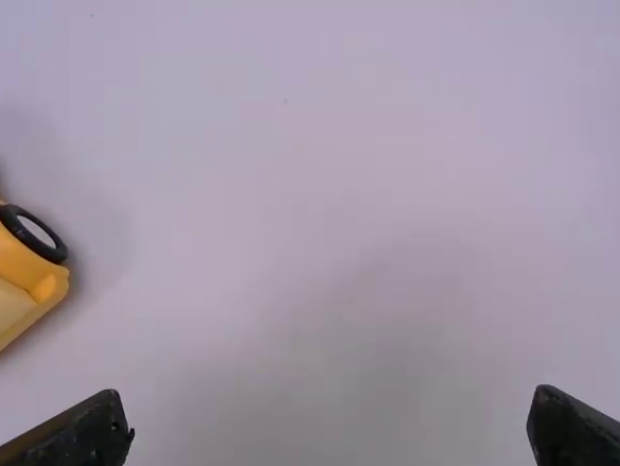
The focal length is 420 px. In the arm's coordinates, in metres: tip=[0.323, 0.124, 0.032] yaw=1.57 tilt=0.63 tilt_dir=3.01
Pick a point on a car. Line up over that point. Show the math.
Car: pixel (25, 273)
Where the gripper would land: (312, 379)
Offset right in the picture ≈ -0.095 m
Offset up in the picture ≈ 0.038 m
Picture right, in the arm's axes = (cos(yaw), sin(yaw)) = (cos(1.57), sin(1.57)) = (0.001, 1.000)
Picture up, in the arm's axes = (-sin(yaw), cos(yaw)) = (-1.000, 0.001)
Move = offset right * picture right + offset up * picture up = -0.095 * (0.001, 1.000) + 0.038 * (-1.000, 0.001) = (-0.038, -0.095) m
New position = tip + move = (0.323, 0.124) + (-0.038, -0.095) = (0.285, 0.029) m
Distance to move = sqrt((-0.038)^2 + (-0.095)^2) = 0.102 m
Already lined up (within 0.02 m)? 0.102 >= 0.02, so no
